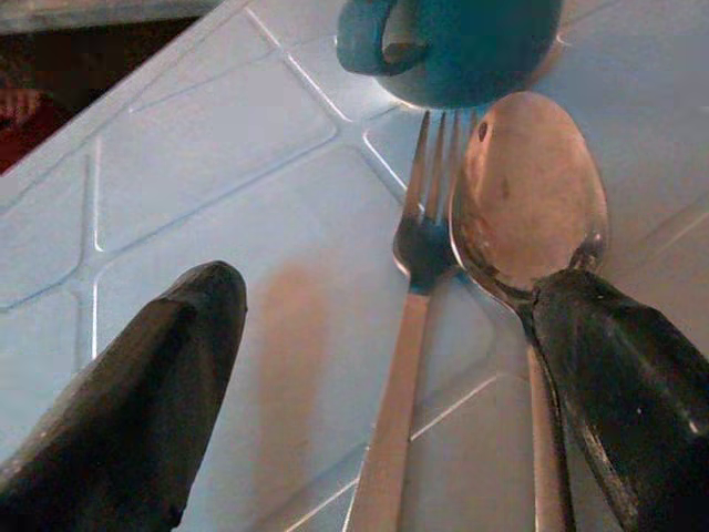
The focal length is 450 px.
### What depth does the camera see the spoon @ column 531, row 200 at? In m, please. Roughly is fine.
0.12 metres

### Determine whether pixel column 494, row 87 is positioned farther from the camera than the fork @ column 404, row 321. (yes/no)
yes

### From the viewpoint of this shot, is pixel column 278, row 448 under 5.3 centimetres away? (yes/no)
no

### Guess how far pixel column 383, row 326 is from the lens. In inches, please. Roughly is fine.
5 inches

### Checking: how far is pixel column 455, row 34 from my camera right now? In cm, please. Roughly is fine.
13 centimetres

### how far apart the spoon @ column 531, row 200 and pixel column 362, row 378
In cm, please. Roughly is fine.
6 centimetres

